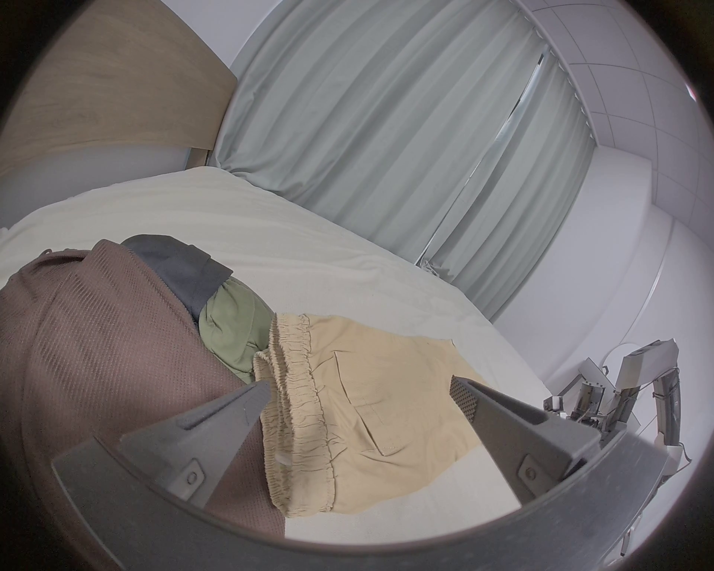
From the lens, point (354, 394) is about 18.2 cm away.
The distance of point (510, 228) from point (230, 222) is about 186.9 cm.
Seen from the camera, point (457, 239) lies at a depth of 130.7 cm.
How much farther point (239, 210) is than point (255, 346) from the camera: 30.8 cm.
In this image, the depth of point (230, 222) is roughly 39.2 cm.
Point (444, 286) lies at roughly 127.5 cm from the camera.
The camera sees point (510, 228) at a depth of 132.0 cm.
